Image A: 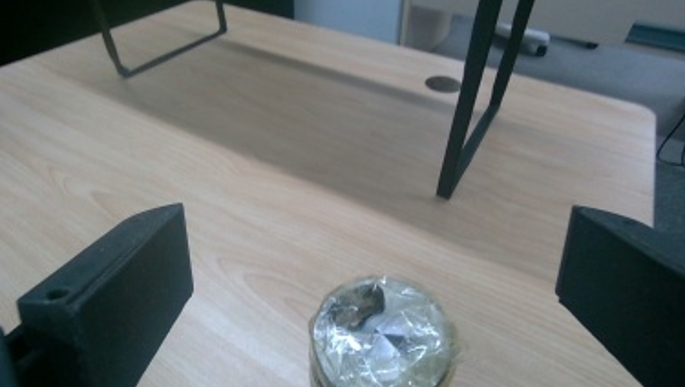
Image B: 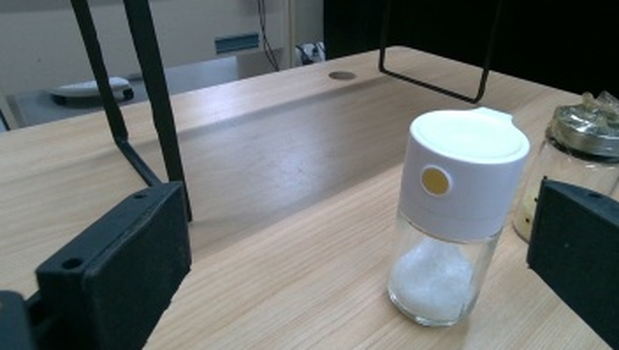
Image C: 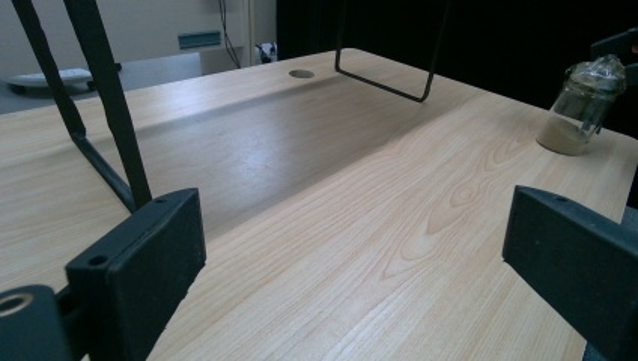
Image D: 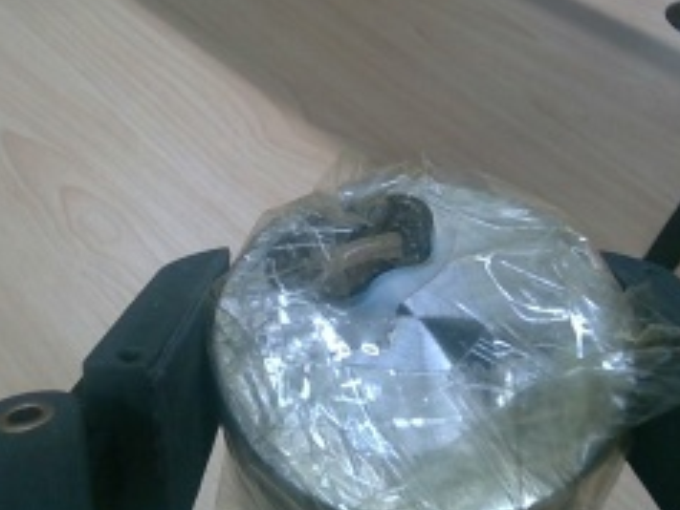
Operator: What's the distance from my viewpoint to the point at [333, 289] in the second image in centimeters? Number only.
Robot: 32.8
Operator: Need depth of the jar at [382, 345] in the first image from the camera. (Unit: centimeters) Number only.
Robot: 19.0
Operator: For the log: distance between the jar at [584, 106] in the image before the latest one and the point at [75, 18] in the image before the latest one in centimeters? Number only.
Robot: 64.1
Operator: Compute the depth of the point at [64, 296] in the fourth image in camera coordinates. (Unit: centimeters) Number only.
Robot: 36.5
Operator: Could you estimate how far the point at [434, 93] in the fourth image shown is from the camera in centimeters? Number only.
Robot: 47.1
